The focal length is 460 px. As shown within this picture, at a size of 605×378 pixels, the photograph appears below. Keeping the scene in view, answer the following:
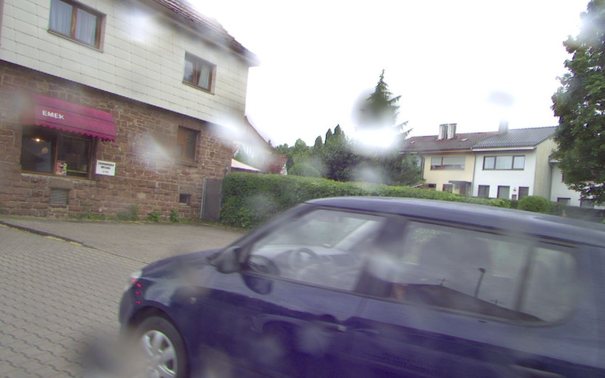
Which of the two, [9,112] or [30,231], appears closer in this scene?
[30,231]

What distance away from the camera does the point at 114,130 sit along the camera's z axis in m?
14.5

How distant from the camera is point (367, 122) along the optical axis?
1097 inches

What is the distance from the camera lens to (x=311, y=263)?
313 cm

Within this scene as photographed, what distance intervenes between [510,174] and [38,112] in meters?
37.6

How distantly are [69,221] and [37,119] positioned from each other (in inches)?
107

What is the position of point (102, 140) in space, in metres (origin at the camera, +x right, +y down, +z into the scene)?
(-6.09, -1.40, 14.94)

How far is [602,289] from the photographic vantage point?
1670mm

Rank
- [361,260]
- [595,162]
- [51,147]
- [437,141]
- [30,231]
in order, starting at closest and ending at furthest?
[361,260]
[30,231]
[51,147]
[595,162]
[437,141]

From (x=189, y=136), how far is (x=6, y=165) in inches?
260

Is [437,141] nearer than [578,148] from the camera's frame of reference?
No

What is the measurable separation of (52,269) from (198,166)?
11486 millimetres

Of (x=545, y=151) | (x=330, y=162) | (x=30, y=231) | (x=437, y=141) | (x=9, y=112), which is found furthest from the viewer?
(x=437, y=141)

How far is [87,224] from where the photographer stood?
43.0 feet

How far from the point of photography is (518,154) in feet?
131

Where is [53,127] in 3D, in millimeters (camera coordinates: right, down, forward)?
(-6558, -1534, 13005)

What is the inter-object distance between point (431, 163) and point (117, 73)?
37.6 metres

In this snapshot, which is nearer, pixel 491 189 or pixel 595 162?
pixel 595 162

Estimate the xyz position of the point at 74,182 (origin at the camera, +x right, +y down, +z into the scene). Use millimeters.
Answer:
(-6609, -165, 14210)

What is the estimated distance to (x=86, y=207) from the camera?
14.5 metres

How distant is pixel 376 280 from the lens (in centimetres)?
360

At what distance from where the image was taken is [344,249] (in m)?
3.82

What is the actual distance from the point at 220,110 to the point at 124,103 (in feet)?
13.1
